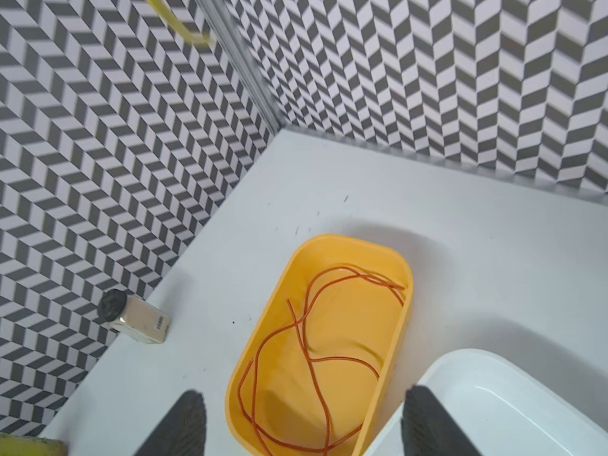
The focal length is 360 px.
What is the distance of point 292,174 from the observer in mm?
676

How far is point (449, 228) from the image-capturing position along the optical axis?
0.501m

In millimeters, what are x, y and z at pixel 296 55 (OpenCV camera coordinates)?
(-13, -277, 585)

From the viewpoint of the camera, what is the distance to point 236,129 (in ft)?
2.385

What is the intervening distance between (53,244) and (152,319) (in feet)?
0.640

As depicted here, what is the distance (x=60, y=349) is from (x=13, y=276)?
154 millimetres

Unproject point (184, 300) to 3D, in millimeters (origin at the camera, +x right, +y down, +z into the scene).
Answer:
(-208, 118, 612)

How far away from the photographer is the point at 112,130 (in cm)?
55.0

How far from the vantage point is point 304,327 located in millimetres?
491

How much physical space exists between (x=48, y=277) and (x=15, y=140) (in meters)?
0.210

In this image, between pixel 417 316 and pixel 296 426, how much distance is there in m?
0.192

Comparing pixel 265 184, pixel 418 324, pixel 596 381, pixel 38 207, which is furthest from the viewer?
pixel 265 184

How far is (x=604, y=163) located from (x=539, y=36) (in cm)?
15.7

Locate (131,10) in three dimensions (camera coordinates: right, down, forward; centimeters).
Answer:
(-27.0, -31.9, 51.7)

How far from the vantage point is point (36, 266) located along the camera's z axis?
1.754 feet

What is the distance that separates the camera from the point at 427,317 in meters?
0.445

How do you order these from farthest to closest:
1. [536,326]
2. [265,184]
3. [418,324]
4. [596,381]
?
[265,184] > [418,324] > [536,326] > [596,381]

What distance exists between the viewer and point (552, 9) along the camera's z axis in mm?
322

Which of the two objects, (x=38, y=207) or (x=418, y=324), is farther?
(x=38, y=207)

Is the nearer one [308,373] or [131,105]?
[308,373]

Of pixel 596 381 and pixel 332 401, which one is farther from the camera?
pixel 332 401

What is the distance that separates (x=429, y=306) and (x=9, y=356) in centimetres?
63.7

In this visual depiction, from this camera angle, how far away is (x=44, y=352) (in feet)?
1.913
